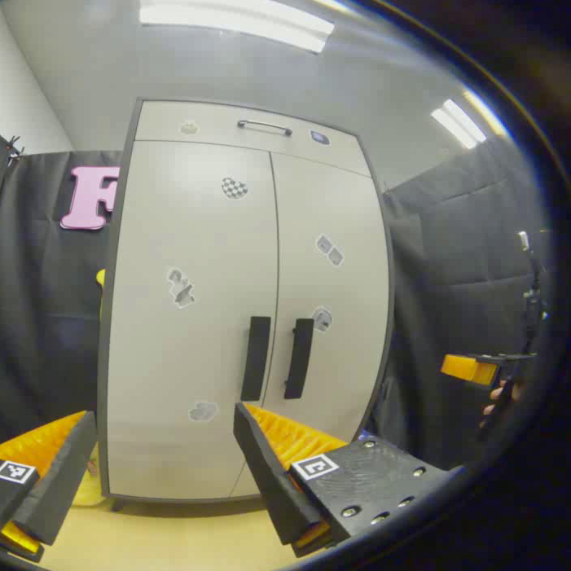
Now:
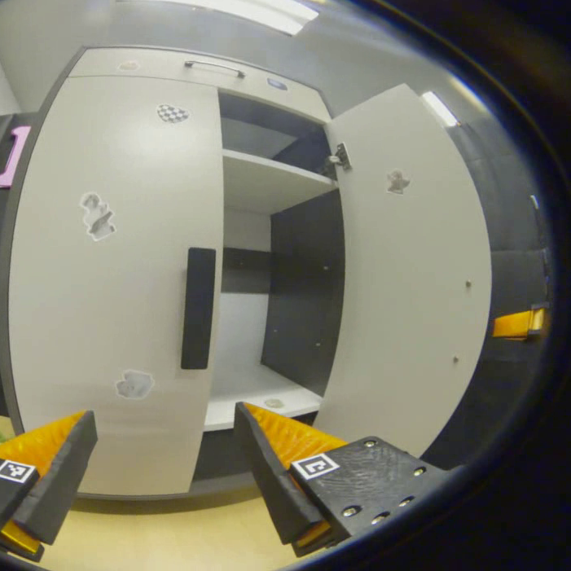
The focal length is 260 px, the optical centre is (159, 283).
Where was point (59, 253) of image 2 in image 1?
[152, 316]
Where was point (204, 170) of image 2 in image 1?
[263, 247]
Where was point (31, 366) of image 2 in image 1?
[124, 398]
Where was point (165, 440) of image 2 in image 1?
[221, 454]
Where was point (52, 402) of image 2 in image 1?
[136, 428]
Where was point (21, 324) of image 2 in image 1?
[119, 368]
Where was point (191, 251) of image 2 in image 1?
[253, 318]
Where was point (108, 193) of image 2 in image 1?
[188, 268]
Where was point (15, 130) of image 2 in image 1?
[75, 170]
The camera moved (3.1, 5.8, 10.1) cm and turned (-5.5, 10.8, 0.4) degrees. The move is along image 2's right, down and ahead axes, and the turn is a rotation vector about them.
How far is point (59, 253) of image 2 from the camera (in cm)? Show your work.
Match in image 1: (152, 316)
Lens distortion: too large to triangulate
Depth by eye ≈ 27.9 cm
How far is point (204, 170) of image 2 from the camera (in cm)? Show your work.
Match in image 1: (263, 247)
Lens distortion: too large to triangulate
Depth by eye ≈ 30.5 cm
